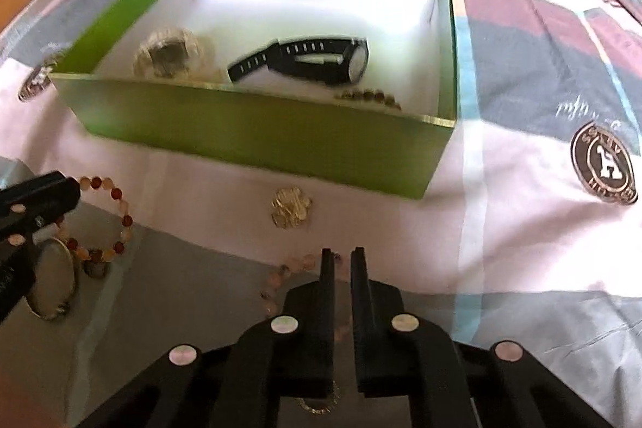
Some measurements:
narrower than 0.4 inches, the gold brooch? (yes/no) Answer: No.
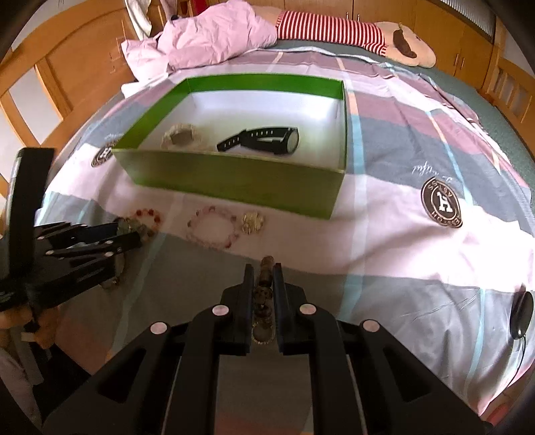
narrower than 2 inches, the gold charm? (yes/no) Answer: Yes.
